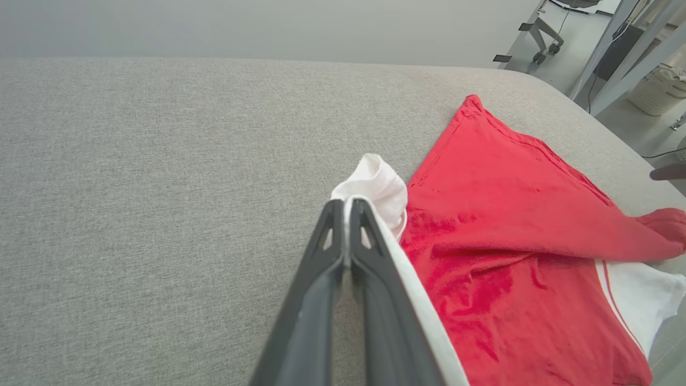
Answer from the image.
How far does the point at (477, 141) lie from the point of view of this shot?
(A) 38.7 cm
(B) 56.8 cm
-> (A)
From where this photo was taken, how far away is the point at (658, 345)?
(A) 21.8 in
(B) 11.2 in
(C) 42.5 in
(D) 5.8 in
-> (B)
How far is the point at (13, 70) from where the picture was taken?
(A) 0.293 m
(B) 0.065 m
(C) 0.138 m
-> (A)
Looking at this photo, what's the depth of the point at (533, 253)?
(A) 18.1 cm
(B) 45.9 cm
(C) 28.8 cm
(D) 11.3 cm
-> (C)
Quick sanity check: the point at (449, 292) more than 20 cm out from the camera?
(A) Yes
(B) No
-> (A)
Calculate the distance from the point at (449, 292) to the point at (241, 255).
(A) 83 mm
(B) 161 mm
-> (B)
